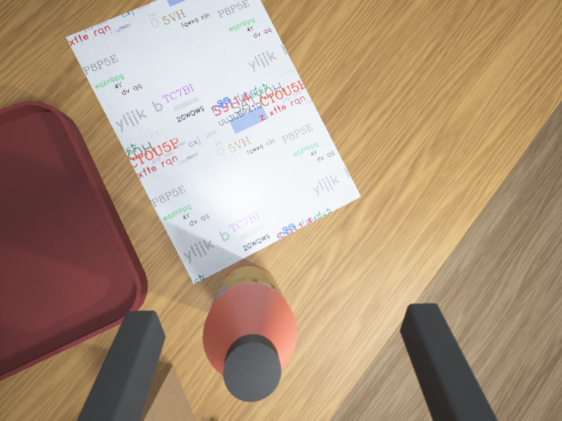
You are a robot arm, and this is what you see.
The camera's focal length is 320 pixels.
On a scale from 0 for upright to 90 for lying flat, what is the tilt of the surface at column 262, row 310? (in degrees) 28
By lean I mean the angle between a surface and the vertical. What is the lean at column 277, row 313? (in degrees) 28
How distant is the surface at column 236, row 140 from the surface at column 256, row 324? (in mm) 222
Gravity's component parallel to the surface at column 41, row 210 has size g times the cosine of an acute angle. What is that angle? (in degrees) 90
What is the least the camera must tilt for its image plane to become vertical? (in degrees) 83
